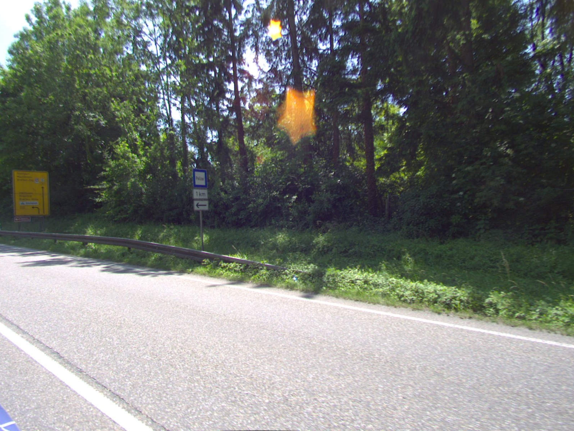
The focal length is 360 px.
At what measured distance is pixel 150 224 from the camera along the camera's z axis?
19580mm

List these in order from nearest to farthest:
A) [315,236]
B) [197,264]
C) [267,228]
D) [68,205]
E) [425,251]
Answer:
1. [425,251]
2. [197,264]
3. [315,236]
4. [267,228]
5. [68,205]

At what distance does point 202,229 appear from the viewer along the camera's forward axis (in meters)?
17.4

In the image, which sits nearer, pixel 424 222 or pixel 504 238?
pixel 504 238

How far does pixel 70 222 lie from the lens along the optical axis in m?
27.4

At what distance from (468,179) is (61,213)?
102 feet

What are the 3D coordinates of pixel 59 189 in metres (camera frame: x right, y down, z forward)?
(-20.09, -2.26, 30.25)

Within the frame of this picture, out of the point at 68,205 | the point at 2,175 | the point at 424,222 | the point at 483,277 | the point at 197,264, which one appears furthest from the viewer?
the point at 2,175

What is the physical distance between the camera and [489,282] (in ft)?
24.4

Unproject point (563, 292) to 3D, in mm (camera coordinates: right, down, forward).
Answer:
(4954, 1337, 6809)

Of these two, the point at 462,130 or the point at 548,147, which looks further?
the point at 462,130

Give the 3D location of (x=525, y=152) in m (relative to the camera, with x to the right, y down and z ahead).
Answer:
(6.54, -1.69, 10.36)

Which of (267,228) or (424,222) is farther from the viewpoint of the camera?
(267,228)

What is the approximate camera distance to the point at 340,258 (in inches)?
407

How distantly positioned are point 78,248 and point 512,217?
1642 cm

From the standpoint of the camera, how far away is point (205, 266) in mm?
9929

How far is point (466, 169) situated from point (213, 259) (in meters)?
7.61

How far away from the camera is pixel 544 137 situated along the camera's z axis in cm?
1032

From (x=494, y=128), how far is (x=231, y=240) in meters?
9.12

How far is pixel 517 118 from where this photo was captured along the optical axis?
412 inches

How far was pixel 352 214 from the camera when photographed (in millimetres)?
13031

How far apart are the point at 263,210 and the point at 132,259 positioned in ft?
18.0

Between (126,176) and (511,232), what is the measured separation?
20080 millimetres
